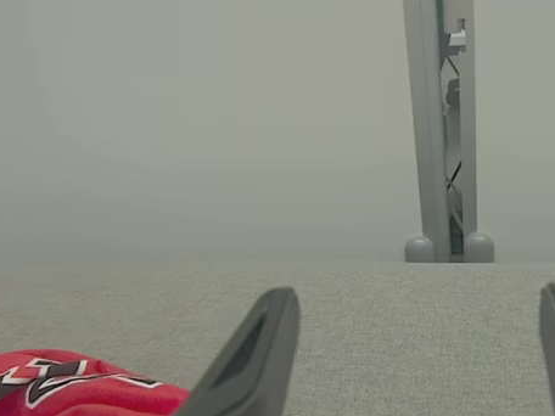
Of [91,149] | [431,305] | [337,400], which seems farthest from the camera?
[91,149]

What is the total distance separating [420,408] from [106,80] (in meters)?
0.61

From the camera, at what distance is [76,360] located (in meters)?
0.31

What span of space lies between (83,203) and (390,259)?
414mm

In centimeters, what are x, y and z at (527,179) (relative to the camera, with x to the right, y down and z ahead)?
(29.4, -3.6, 68.1)

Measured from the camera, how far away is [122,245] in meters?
0.89

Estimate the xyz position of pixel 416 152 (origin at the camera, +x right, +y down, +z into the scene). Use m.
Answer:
(0.164, -0.067, 0.710)

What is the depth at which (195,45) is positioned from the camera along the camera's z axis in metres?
0.73

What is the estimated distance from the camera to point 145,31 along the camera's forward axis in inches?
29.37

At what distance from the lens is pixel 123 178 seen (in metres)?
0.84

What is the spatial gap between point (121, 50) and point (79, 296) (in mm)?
364

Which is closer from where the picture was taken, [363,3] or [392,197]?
[363,3]

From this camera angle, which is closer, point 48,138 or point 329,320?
point 329,320

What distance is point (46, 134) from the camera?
2.770 feet

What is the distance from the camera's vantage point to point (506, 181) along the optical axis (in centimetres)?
69.1

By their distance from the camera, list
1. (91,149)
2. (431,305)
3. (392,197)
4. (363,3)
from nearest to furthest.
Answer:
(431,305)
(363,3)
(392,197)
(91,149)

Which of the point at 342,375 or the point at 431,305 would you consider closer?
the point at 342,375

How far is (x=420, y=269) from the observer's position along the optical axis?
0.46 metres

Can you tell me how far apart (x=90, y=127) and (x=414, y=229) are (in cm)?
42.1

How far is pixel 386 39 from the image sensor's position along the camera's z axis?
66.3 centimetres

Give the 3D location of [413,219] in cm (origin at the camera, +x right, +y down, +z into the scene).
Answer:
(16.8, 1.4, 74.6)

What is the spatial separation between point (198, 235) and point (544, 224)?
453mm

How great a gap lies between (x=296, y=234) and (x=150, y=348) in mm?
416
